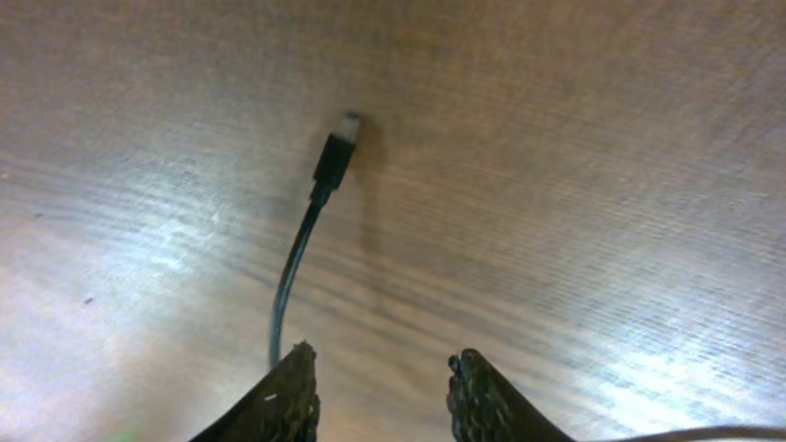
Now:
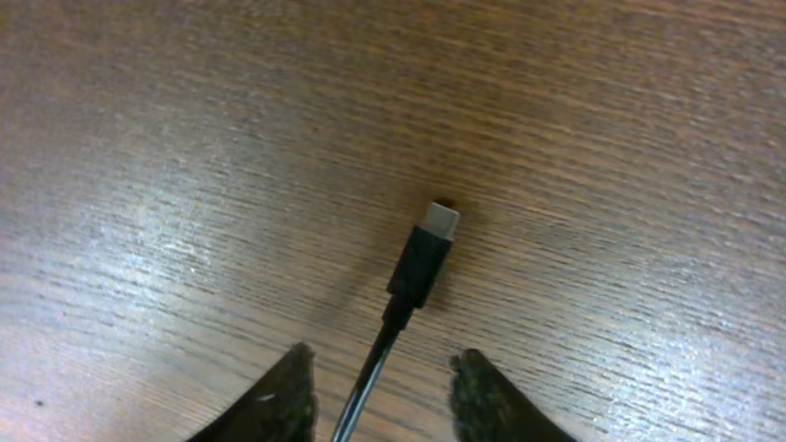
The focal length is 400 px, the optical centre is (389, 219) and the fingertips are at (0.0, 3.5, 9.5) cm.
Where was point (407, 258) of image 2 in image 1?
[324, 158]
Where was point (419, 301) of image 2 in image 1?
[333, 187]
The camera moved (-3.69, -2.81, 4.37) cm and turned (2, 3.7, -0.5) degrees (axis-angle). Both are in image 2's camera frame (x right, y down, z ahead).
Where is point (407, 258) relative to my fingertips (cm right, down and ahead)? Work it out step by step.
Match in image 1: (324, 158)
Lens distortion: small
Corrected for the turn = (324, 158) rotated by (-2, -3.7, 0.5) degrees = (298, 171)
Disparity in x = 298 − 407 = -109 px
Pixels from centre = 298 − 389 = -91 px
Depth = (focal length × move right − pixels from centre × move ahead) / disparity = (400 × (-3.69) − (-91) × 4.37) / (-109) = (-1476 − (-397.67)) / (-109) = -1078.33 / (-109) = 9.9 cm
Right of the camera = (x − centre x) × depth / focal length = (407 − 389) × 9.9 / 400 = 0.4 cm
Down from the camera = (y − centre y) × depth / focal length = (258 − 219) × 9.9 / 400 = 1.0 cm
Offset = (right, down, depth) − fingertips = (0.4, 1.0, 9.9) − (0.0, 3.5, 9.5) = (0.4, -2.5, 0.4) cm
If I closed now, would that point be between the fingertips? no
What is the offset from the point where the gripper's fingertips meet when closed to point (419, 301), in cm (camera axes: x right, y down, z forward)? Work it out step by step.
Match in image 1: (333, 187)
Lens distortion: small
Corrected for the turn = (333, 187) rotated by (-2, -3.7, 0.5) degrees = (307, 200)
Disparity in x = 307 − 419 = -112 px
Pixels from centre = 307 − 389 = -82 px
Depth = (focal length × move right − pixels from centre × move ahead) / disparity = (400 × (-3.69) − (-82) × 4.37) / (-112) = (-1476 − (-358.34)) / (-112) = -1117.66 / (-112) = 10.0 cm
Right of the camera = (x − centre x) × depth / focal length = (419 − 389) × 10.0 / 400 = 0.8 cm
Down from the camera = (y − centre y) × depth / focal length = (301 − 219) × 10.0 / 400 = 2.0 cm
Offset = (right, down, depth) − fingertips = (0.8, 2.0, 10.0) − (0.0, 3.5, 9.5) = (0.8, -1.5, 0.5) cm
If I closed now, would that point be between the fingertips? maybe
